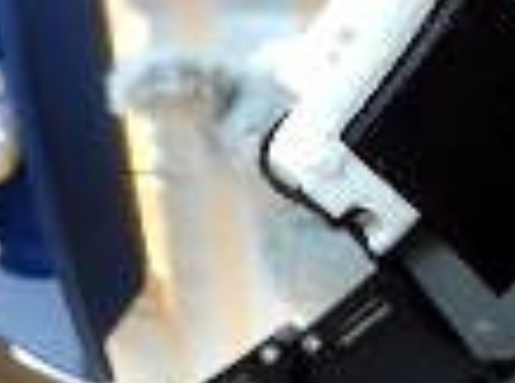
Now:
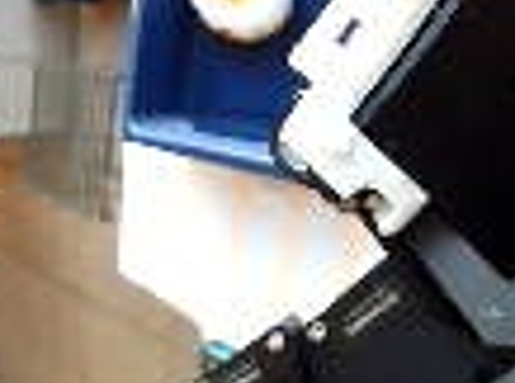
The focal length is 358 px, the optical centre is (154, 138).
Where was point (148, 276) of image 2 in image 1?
[38, 360]
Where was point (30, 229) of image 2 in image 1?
out of view
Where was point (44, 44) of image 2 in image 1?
out of view
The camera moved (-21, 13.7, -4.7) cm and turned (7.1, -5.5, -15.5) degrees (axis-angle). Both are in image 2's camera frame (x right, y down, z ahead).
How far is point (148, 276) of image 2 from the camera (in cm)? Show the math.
In image 1: (38, 360)
Lens distortion: too large to triangulate
Depth: about 48.8 cm
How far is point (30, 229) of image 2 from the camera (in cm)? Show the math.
In image 1: out of view, so can't triangulate
Depth: about 205.8 cm
